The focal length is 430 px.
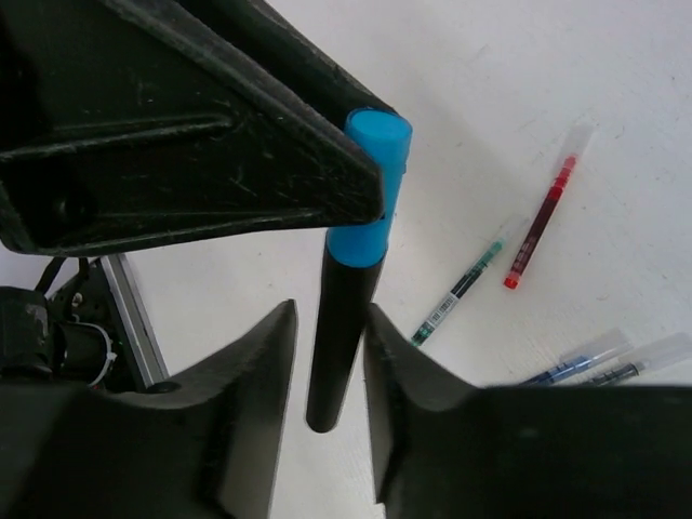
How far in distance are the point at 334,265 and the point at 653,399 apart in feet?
0.26

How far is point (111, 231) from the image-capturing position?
100 mm

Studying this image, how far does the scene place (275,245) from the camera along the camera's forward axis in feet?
1.32

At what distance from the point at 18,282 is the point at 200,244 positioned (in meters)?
0.26

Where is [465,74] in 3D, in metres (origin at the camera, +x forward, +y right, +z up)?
(0.381, 0.108, 0.174)

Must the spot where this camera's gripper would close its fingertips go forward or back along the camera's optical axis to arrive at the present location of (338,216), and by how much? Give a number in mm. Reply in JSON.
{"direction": "back", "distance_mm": 56}

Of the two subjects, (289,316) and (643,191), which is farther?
(643,191)

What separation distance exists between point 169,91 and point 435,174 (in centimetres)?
30.7

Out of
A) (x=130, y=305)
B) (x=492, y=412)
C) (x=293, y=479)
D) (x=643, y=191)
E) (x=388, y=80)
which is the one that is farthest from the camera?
(x=130, y=305)

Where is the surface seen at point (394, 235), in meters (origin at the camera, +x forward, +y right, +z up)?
(0.365, 0.041, 0.026)

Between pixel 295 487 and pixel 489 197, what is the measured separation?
0.28 meters

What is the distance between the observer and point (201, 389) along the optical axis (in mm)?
74

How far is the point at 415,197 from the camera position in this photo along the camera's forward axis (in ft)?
1.21

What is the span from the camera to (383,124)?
0.326ft

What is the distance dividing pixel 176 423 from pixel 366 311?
0.08 metres

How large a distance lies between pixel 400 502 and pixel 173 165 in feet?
0.27

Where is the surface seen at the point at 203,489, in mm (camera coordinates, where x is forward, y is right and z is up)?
(63, -21, -33)

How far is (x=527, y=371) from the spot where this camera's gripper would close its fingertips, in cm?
21.6

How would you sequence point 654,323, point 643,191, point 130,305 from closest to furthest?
point 654,323 < point 643,191 < point 130,305

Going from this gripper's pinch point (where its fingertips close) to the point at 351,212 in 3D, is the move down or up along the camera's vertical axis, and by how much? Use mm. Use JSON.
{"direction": "up", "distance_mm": 28}

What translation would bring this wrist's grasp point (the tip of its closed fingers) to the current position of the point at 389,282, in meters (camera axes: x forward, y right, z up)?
(0.207, 0.043, 0.002)

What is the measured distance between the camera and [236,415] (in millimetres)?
71

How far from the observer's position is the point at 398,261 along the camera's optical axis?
1.176ft

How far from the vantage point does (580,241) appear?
1.031 ft

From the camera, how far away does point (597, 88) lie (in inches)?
13.28

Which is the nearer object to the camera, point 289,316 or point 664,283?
point 289,316

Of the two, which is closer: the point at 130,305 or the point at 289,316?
the point at 289,316
